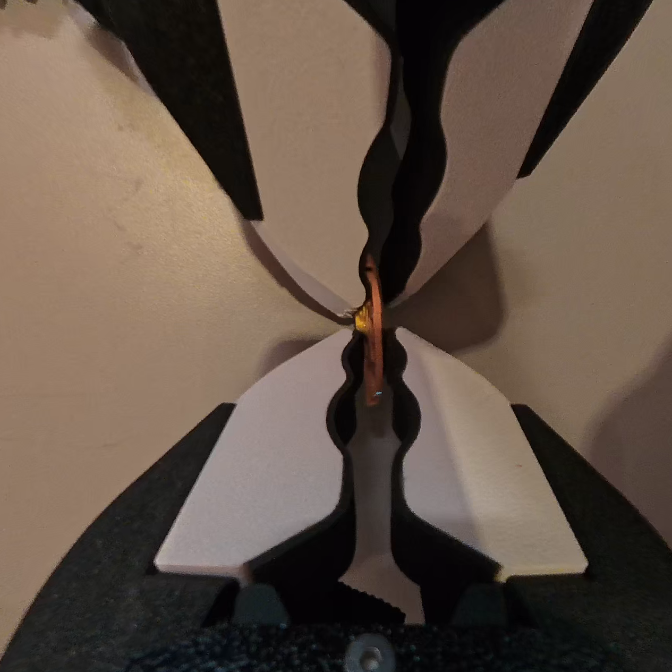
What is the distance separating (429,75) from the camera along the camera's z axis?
0.082 metres

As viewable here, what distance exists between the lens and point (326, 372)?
0.105m

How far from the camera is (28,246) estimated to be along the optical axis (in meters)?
0.142

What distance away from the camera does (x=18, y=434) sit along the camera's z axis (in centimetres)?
14.7

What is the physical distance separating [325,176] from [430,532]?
0.226ft

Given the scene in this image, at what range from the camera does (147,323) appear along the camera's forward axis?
148mm

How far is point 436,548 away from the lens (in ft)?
0.205

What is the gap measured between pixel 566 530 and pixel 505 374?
110mm

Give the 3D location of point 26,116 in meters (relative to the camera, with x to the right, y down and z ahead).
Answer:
(-0.087, -0.062, 0.139)

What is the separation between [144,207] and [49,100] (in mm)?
36

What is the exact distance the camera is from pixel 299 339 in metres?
0.155

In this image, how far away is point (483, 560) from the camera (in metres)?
0.059

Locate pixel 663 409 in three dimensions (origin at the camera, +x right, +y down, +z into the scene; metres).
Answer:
(0.148, 0.033, 0.176)

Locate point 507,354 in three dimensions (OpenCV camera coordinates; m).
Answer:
(0.070, 0.008, 0.165)

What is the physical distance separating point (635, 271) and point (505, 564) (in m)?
0.159

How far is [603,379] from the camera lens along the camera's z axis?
17.1cm
